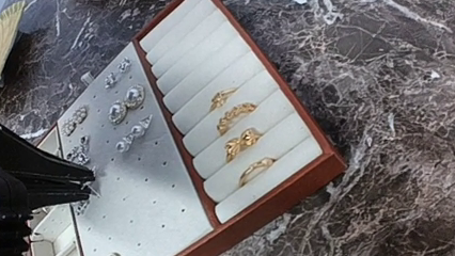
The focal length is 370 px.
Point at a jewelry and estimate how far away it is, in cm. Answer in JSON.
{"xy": [240, 110], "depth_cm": 17.0}
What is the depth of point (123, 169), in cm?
20.5
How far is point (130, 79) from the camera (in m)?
0.23
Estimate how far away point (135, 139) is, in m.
0.20
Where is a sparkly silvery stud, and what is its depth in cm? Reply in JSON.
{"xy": [116, 111], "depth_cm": 21.8}
